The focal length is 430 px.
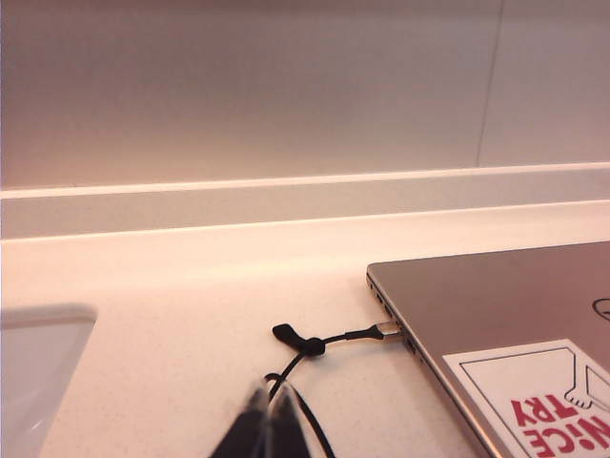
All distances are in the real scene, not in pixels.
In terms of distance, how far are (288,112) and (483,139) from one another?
26.0 centimetres

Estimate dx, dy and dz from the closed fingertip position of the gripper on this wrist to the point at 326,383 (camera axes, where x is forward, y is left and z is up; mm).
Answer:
(185, -18, -61)

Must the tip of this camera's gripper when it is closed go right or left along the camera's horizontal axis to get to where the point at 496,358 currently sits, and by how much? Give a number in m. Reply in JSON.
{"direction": "right", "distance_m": 0.124}

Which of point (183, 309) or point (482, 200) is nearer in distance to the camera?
point (183, 309)

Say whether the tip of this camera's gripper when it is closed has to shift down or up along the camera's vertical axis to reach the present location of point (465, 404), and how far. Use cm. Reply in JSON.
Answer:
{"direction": "down", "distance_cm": 5.7}

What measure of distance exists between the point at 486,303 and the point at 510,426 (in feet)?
0.40

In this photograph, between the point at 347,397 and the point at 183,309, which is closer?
the point at 347,397

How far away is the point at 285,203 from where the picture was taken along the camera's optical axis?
20.84 inches

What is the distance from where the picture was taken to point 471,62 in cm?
52.0

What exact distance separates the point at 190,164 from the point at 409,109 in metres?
0.27

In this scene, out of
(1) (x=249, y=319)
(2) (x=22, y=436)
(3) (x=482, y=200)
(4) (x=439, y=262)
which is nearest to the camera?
(2) (x=22, y=436)

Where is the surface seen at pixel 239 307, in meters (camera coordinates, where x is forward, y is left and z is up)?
(0.362, 0.061, -0.065)

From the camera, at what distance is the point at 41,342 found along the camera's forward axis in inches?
12.61

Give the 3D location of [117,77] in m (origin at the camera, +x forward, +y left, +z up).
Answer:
(0.450, 0.202, 0.158)

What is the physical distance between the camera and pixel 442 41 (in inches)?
19.79

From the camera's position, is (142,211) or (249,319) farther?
(142,211)

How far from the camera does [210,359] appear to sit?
0.990 ft

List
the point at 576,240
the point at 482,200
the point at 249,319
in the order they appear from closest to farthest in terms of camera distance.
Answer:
the point at 249,319, the point at 576,240, the point at 482,200

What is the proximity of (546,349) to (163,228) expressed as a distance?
407mm

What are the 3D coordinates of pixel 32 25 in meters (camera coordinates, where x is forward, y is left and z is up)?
(0.416, 0.270, 0.197)

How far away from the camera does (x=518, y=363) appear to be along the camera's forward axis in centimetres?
26.8

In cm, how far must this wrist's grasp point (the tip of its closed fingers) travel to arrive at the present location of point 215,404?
18.9

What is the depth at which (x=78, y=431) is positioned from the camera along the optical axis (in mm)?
244

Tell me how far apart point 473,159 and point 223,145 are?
0.32 metres

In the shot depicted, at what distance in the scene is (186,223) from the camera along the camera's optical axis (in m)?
0.51

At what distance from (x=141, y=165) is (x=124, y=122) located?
0.161ft

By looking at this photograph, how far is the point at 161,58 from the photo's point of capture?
0.45 meters
